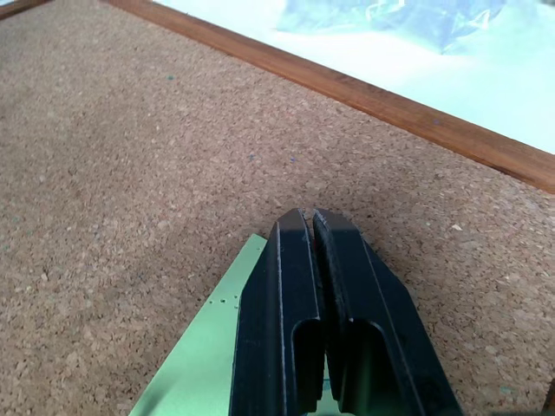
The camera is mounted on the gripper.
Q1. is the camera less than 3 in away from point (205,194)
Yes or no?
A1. no

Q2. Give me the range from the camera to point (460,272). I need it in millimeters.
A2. 107 mm

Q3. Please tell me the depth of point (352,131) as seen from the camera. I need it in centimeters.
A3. 15.0 cm

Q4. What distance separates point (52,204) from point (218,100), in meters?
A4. 0.086 m

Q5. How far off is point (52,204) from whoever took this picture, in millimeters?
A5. 135 mm

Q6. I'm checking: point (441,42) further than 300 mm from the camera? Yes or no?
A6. no

